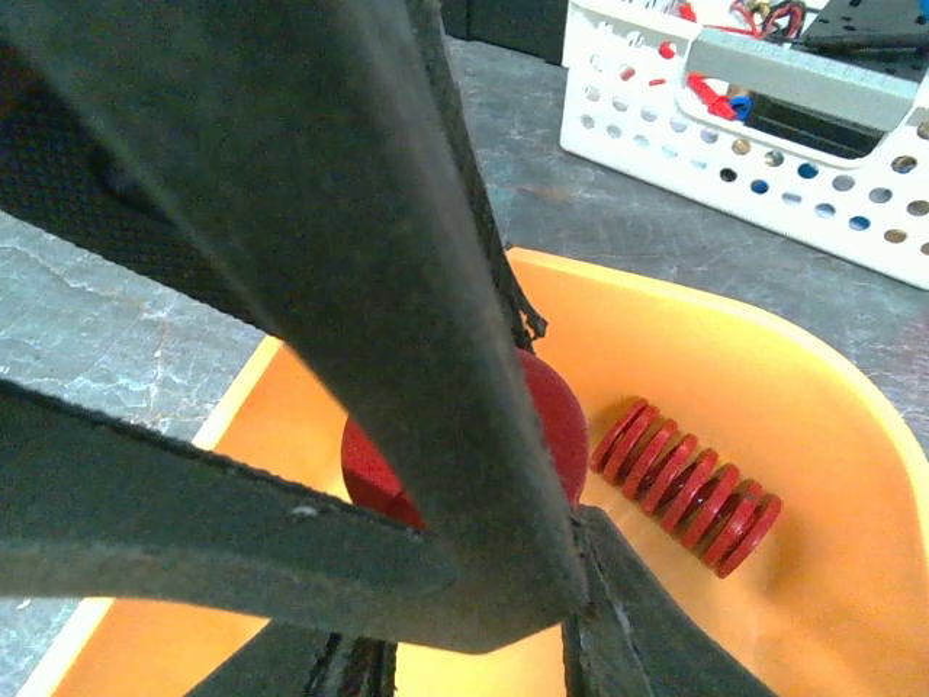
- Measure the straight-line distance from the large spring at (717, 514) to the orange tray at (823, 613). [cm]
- approximately 3.4 cm
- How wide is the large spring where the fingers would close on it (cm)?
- approximately 2.7 cm
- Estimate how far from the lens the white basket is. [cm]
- approximately 23.5 cm
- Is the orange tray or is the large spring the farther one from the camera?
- the large spring
